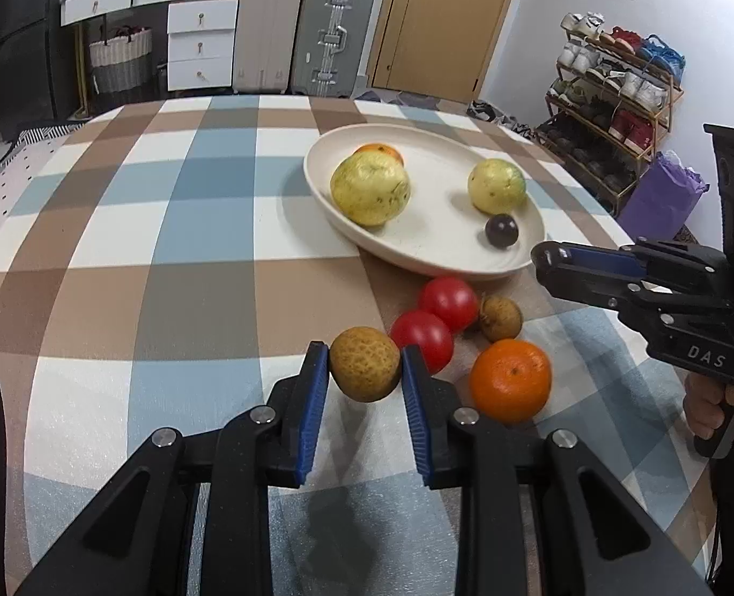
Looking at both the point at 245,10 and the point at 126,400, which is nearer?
the point at 126,400

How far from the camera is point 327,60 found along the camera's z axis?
1475 millimetres

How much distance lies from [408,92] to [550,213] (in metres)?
2.442

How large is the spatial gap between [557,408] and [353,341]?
0.459ft

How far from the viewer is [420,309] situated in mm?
191

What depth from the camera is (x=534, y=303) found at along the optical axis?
232 millimetres

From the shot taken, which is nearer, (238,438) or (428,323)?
(238,438)

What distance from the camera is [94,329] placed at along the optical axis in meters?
0.143

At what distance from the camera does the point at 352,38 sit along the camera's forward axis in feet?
4.575

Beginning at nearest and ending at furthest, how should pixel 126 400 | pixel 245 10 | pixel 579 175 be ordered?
pixel 126 400
pixel 245 10
pixel 579 175

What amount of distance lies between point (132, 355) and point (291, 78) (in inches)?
75.43

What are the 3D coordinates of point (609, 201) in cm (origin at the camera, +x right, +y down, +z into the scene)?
(128.1, -47.4, 133.1)

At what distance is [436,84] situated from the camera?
2.225m

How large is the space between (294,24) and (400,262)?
1806mm

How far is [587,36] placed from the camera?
104.4cm

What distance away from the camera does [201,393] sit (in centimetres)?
14.5

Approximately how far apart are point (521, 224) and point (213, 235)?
272mm

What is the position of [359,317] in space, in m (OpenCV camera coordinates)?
(-0.004, 0.012, 0.198)

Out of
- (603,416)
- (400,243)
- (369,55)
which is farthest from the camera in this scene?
(369,55)

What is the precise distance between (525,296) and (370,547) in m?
0.204

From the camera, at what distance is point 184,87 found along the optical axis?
1.362 metres

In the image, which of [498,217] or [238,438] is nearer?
[238,438]

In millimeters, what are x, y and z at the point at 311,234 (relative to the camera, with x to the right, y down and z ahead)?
(-40, -46, 235)
